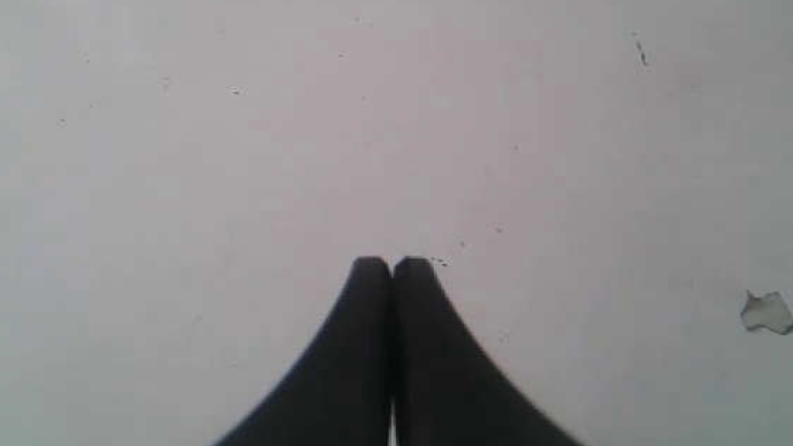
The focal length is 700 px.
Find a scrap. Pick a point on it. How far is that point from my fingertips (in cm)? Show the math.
Where the fingertips would meet: pixel (392, 308), depth ≈ 12.0 cm
Scrap: pixel (769, 311), depth ≈ 29.8 cm
Ahead = object depth - fingertip depth = 29.8 - 12.0 = 17.8 cm
Right of the fingertips ≈ 16.2 cm
Down from the fingertips ≈ 4.8 cm
Total distance = sqrt(ahead^2 + right^2 + down^2) = sqrt(17.8^2 + 16.2^2 + 4.8^2) = 24.5 cm
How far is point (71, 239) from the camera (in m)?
0.366
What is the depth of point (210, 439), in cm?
27.0
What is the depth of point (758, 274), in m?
0.314
